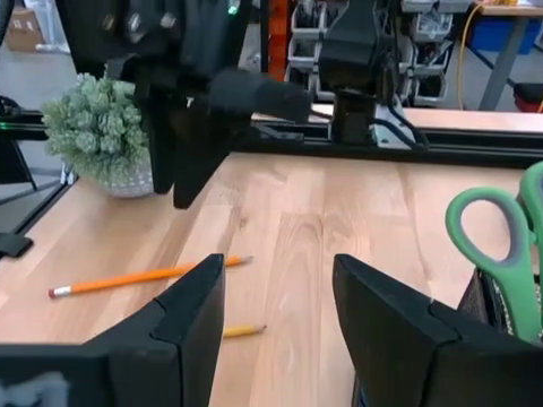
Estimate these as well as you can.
What is the depth value of the surface at <281, 187>? (in centimetres)
The surface at <281, 187> sits about 46.1 cm away.
Please report the distance between the lens and the surface at <272, 189>. (in centimetres)
It's about 45.9 cm away.
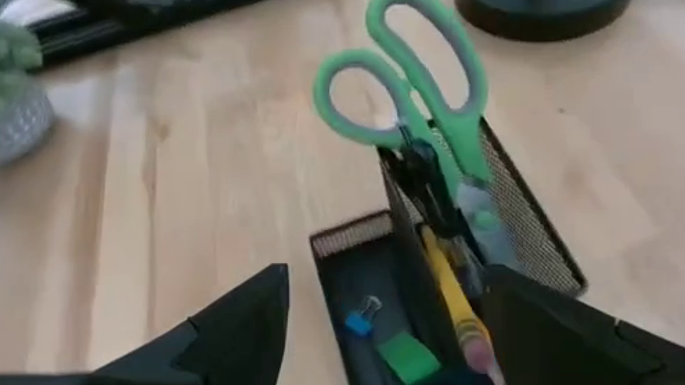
What is the depth value of the surface at <46, 327>? (in centimetres)
The surface at <46, 327> sits about 31.4 cm away.
Please report the distance between the lens and the surface at <22, 229>. (in centimetres)
It's about 37.0 cm away.
